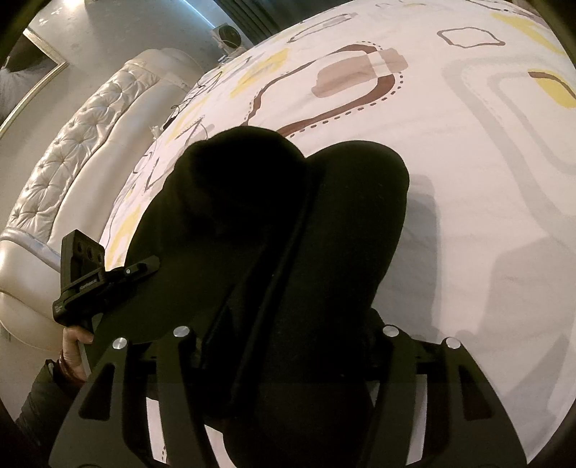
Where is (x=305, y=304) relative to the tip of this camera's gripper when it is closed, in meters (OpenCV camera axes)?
(0.005, -0.009, -0.049)

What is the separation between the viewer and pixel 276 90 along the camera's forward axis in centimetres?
32.5

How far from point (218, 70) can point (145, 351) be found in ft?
5.19

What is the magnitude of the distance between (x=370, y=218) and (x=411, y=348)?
5.3 cm

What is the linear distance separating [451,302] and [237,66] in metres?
1.12

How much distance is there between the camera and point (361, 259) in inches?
3.28

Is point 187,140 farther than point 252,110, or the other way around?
point 187,140

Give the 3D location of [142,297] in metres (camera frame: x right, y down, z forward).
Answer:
(-0.129, 0.058, 0.160)

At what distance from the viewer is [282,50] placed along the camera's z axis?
0.51 metres

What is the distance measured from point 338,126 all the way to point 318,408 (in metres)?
0.21

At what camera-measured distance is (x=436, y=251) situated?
100mm

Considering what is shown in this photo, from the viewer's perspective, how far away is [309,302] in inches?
3.15

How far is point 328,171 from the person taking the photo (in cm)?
10.2

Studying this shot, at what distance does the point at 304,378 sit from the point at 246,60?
1.11m

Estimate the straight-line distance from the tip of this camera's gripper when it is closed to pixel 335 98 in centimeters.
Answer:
21.7

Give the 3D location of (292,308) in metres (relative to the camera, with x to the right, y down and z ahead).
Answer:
(0.002, 0.029, 0.082)

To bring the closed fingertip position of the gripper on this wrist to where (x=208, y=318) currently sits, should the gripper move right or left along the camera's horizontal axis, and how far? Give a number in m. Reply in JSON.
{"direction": "left", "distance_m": 0.035}

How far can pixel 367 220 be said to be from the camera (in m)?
0.09

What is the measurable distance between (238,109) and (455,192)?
0.40 m

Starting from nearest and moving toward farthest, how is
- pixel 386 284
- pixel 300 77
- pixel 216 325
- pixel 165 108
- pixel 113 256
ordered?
pixel 216 325, pixel 386 284, pixel 300 77, pixel 113 256, pixel 165 108

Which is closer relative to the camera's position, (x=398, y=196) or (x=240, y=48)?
(x=398, y=196)

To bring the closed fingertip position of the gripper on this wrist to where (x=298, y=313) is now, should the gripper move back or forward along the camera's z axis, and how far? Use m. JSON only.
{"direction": "back", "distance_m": 0.050}

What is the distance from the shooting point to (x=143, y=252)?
0.20 meters

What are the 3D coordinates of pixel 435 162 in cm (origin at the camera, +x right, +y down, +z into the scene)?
(9.9, -4.6, 12.0)

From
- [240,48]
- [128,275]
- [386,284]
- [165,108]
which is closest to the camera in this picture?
[386,284]

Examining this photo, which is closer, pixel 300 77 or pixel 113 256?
pixel 300 77

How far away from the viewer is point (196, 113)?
65.6 cm
